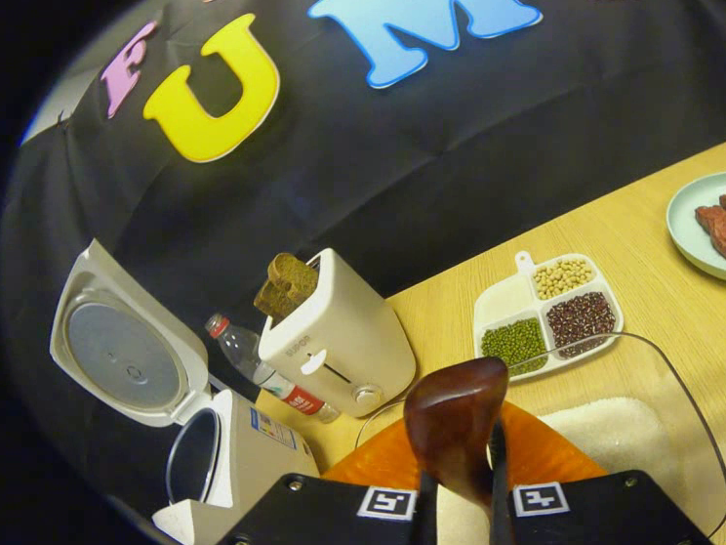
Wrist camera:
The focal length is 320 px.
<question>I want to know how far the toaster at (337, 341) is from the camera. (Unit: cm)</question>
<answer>28.8cm</answer>
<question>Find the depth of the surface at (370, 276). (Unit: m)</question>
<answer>0.622m</answer>
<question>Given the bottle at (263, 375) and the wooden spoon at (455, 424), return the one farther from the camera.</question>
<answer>the bottle</answer>
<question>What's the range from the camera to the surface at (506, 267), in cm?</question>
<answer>40.6cm</answer>
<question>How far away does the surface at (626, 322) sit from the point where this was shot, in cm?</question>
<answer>20.5cm</answer>
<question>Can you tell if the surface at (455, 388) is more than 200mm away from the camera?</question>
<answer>nope</answer>
